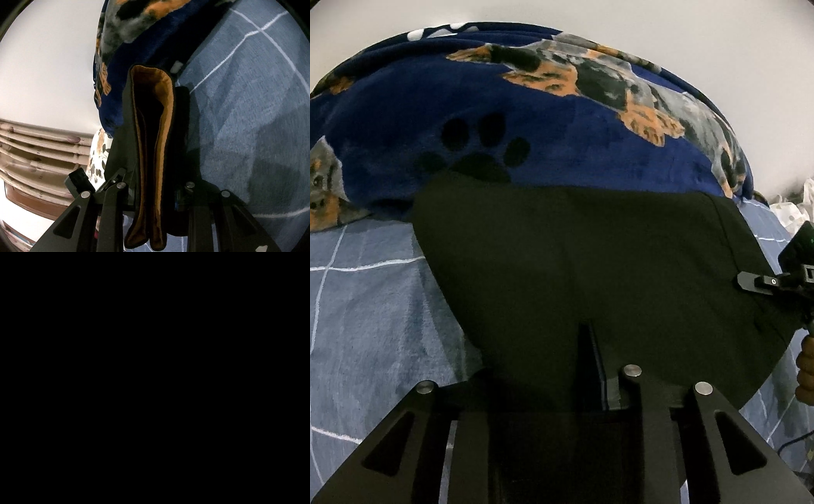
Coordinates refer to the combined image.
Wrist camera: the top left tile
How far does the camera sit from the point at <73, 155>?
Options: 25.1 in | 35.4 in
35.4 in
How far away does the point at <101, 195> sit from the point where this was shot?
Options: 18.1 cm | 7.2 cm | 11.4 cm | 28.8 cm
7.2 cm
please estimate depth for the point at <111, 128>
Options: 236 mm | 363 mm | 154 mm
363 mm
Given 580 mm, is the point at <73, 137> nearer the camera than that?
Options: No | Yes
No
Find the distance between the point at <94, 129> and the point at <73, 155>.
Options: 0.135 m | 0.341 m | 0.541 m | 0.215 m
0.341 m
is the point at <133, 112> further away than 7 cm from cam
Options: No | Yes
Yes
